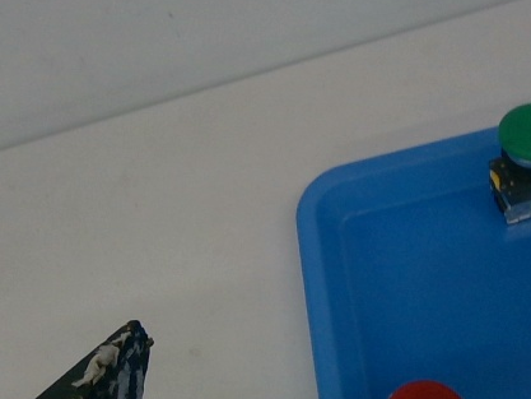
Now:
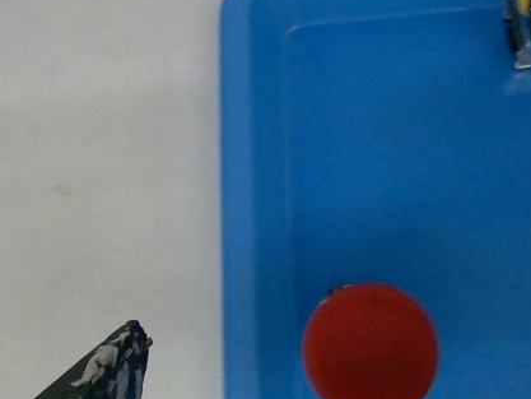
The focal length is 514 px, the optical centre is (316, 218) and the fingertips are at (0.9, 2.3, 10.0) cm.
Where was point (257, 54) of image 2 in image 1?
[325, 240]
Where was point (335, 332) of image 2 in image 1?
out of view
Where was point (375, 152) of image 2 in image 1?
[418, 295]
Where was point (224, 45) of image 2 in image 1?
[302, 238]
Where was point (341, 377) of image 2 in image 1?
out of view
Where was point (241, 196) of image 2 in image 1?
[326, 339]
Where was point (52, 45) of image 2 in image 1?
[181, 251]
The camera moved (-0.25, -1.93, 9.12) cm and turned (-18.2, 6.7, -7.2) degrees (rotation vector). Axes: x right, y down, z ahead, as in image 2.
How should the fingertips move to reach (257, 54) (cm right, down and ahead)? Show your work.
Match in image 1: (325, 240)
Lens distortion: small, but the shift is too small to rely on once the turn is undone
Estimated depth ≈ 22.4 cm
Right of the camera = (x - centre x) × depth / focal length = (257 - 316) × 22.4 / 514 = -2.6 cm
Down from the camera = (y - centre y) × depth / focal length = (54 - 218) × 22.4 / 514 = -7.1 cm
Offset = (right, down, depth) - fingertips = (-2.6, -7.1, 22.4) - (0.9, 2.3, 10.0) = (-3.5, -9.4, 12.4) cm
Would the fingertips close on that exact spot? no
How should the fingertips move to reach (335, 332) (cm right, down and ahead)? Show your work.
Match in image 1: out of view, so can't triangulate
Estimated depth ≈ 14.4 cm
Right of the camera = (x - centre x) × depth / focal length = (335 - 316) × 14.4 / 514 = 0.5 cm
Down from the camera = (y - centre y) × depth / focal length = (332 - 218) × 14.4 / 514 = 3.2 cm
Offset = (right, down, depth) - fingertips = (0.5, 3.2, 14.4) - (0.9, 2.3, 10.0) = (-0.4, 0.9, 4.4) cm
Would the fingertips close on that exact spot? no
